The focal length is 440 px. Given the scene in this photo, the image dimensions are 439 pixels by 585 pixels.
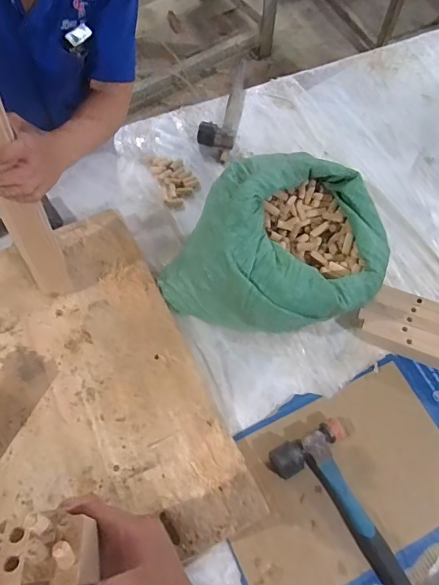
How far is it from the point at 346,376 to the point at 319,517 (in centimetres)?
23.1

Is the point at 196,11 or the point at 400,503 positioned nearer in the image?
the point at 400,503

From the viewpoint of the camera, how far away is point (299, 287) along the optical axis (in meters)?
0.62

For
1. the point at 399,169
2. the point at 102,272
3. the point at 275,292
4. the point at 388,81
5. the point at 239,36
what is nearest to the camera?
the point at 275,292

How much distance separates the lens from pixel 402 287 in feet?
2.77

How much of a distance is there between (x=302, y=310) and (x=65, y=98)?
556 millimetres

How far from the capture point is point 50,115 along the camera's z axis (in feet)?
2.58

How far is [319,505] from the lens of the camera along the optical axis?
68.6cm

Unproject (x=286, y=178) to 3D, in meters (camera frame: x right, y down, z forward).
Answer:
(0.106, -0.180, 0.694)

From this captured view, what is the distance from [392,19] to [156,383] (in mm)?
2124

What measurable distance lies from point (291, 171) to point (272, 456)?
442mm

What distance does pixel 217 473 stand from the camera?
2.208ft

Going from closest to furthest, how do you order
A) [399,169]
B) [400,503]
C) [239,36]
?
1. [400,503]
2. [399,169]
3. [239,36]

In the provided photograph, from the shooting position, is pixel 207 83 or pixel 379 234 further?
pixel 207 83

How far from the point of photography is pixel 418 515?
687 mm

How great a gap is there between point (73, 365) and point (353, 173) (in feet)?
1.79

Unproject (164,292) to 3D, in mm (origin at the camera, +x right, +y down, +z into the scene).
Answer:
(-100, -1, 801)

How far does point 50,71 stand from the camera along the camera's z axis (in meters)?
0.73

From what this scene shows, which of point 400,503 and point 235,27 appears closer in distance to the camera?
point 400,503

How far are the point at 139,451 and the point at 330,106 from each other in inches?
34.72

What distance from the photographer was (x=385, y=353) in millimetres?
794

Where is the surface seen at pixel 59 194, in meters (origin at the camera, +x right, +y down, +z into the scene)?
(-0.334, -0.206, 0.924)

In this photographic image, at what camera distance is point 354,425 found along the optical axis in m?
0.74
